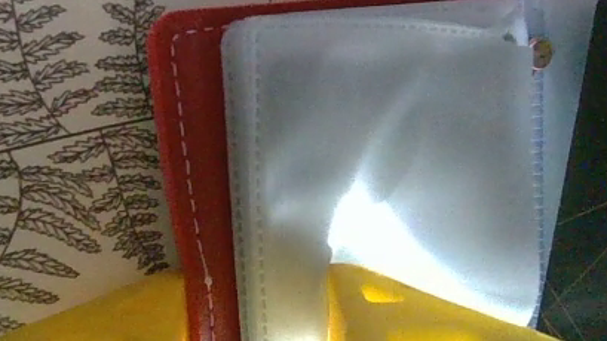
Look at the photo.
> If the gripper were to line up with the small red book-like card holder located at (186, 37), would it shift left or right?
A) right B) left
B
> how far ahead of the gripper tips is the small red book-like card holder along its axis
Answer in m.
0.014 m.
